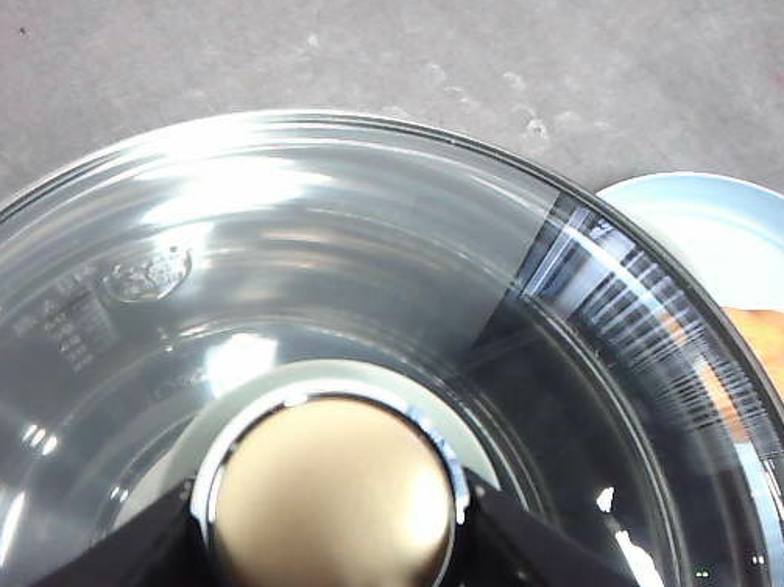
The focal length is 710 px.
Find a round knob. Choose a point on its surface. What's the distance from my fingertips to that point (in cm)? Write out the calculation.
Where the fingertips would meet: pixel (330, 494), depth ≈ 13.3 cm
Round knob: pixel (335, 502), depth ≈ 10.4 cm
Forward = object depth − fingertip depth = 10.4 − 13.3 = -2.9 cm
Right of the fingertips ≈ 0.1 cm
Down from the fingertips ≈ -0.5 cm
Total distance = √(forward² + right² + down²) = √((-2.9)² + 0.1² + (-0.5)²) = 2.9 cm
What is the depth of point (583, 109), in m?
0.395
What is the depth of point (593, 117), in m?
0.394
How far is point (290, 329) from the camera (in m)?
0.190
